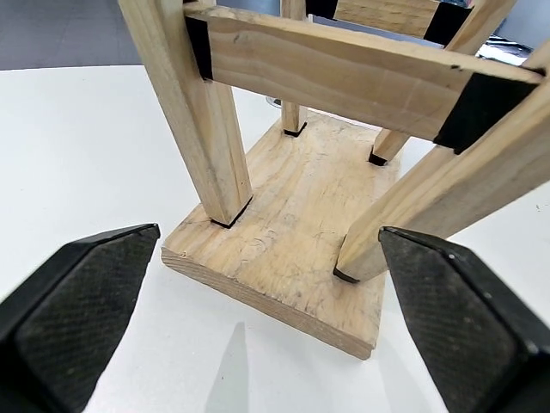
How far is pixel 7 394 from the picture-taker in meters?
0.101

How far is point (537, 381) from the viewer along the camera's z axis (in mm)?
96

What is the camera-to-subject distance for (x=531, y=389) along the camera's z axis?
98mm
